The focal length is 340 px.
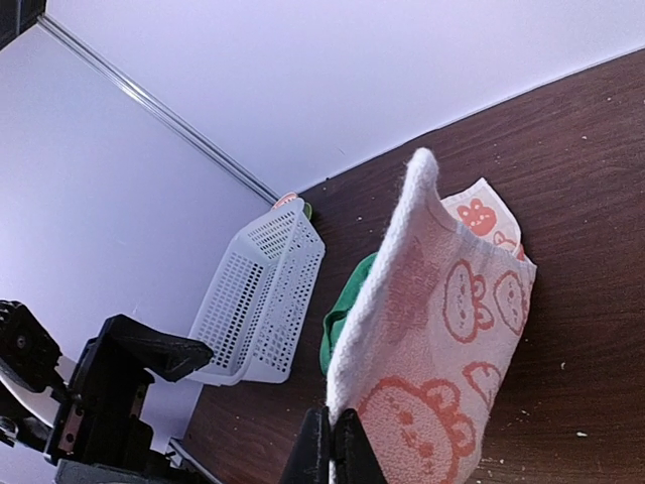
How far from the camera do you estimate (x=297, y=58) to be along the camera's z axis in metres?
0.61

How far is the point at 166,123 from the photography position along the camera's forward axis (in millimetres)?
837

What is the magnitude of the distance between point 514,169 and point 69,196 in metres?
0.88

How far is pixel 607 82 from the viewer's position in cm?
35.3

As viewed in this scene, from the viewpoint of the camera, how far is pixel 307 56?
602 mm

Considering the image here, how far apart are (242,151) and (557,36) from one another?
0.79m

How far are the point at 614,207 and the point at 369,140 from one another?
54.0 centimetres

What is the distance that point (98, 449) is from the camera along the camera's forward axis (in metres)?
0.16

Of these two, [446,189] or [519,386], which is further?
[446,189]

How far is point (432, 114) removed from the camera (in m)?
0.62

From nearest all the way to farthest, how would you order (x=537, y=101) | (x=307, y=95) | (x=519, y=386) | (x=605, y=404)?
1. (x=605, y=404)
2. (x=519, y=386)
3. (x=537, y=101)
4. (x=307, y=95)

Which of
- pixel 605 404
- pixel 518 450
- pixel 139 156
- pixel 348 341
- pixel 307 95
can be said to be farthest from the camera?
pixel 139 156

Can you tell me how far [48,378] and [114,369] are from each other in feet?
0.16

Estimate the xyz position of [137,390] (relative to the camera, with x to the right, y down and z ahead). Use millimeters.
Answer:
(-143, 113, 212)

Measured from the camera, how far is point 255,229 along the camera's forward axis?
72.2 centimetres

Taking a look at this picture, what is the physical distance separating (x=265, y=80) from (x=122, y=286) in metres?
0.56

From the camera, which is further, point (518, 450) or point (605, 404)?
point (518, 450)

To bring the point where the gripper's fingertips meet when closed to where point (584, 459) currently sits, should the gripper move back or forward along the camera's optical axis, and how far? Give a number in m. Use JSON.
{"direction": "forward", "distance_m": 0.092}

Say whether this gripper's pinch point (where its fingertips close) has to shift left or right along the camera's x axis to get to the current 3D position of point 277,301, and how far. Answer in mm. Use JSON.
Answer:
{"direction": "left", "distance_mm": 77}

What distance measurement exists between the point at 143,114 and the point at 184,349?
836 mm

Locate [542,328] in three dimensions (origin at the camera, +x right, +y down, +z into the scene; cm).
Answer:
(21.2, 8.7, 28.4)

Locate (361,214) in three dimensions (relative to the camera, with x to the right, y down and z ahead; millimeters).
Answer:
(63, -48, 641)

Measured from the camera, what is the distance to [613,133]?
1.041 ft

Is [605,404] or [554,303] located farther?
[554,303]

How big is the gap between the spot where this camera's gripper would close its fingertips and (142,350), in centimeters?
17.2

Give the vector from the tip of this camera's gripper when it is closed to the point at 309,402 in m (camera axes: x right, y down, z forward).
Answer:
(-0.027, 0.179, 0.361)

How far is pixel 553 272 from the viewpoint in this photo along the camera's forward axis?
30.6 centimetres
